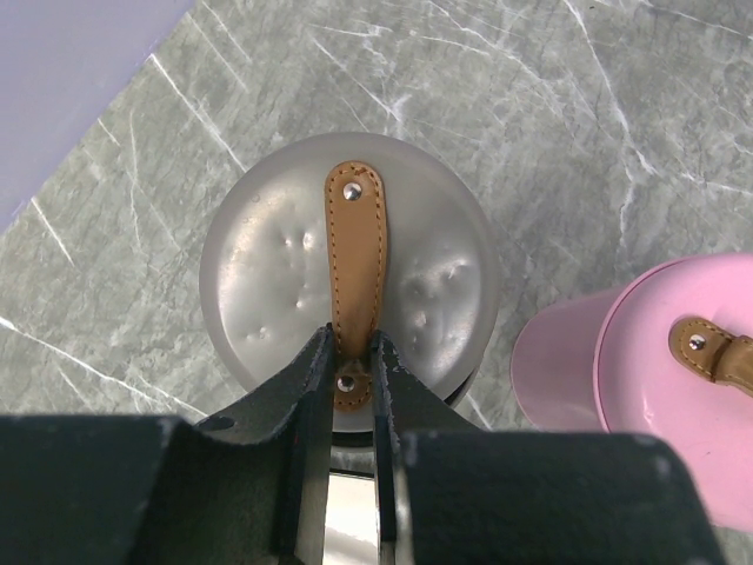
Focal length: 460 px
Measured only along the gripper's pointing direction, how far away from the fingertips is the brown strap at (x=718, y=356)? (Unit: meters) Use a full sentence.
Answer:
The forward offset of the brown strap at (x=718, y=356) from the gripper's fingertips along the gripper's axis is 0.006 m.
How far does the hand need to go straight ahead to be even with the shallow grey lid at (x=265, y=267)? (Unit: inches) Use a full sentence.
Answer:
Depth-wise, along the approach, the shallow grey lid at (x=265, y=267) lies in front of the fingers by 0.9 in.
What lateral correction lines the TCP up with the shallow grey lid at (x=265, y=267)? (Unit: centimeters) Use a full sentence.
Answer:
The left/right gap between the gripper fingers and the shallow grey lid at (x=265, y=267) measures 3.1 cm left.
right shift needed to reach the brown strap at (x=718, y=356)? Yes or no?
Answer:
yes
